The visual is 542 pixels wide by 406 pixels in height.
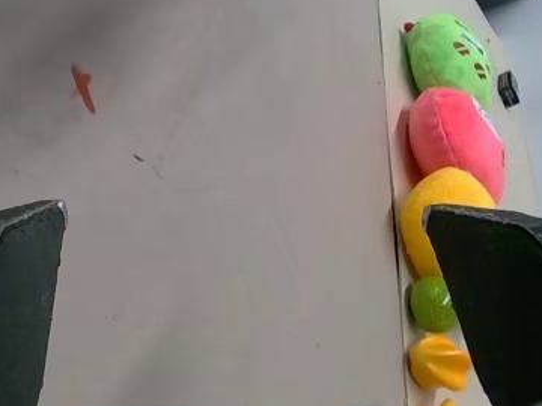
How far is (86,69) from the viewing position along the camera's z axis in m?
0.187

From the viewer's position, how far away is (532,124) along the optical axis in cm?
77.0

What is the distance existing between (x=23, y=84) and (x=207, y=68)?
96 mm

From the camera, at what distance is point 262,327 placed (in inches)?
8.96

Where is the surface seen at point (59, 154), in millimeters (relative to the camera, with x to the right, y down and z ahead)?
(-61, -14, 169)

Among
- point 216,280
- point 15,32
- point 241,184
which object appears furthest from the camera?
point 241,184

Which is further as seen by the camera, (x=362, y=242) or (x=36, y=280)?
(x=362, y=242)

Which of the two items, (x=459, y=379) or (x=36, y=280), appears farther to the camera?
(x=459, y=379)

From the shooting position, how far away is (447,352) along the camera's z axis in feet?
1.035

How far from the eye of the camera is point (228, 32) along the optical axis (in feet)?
0.881

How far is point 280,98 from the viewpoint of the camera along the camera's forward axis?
292 mm

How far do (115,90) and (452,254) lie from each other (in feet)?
0.444

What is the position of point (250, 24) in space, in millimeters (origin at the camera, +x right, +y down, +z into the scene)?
(-10, -86, 287)

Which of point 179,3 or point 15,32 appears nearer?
point 15,32

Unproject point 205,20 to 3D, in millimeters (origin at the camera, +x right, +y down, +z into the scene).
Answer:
(-28, -79, 255)

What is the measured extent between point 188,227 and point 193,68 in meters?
0.069

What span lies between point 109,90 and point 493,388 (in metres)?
0.148

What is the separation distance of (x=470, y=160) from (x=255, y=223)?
19.2 cm

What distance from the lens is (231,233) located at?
22.7 centimetres

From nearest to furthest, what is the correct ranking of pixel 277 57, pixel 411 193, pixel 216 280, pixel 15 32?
1. pixel 15 32
2. pixel 216 280
3. pixel 277 57
4. pixel 411 193

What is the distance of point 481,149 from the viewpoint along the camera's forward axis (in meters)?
0.387

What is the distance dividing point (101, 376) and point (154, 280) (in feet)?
0.120

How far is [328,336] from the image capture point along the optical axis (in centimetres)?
26.5
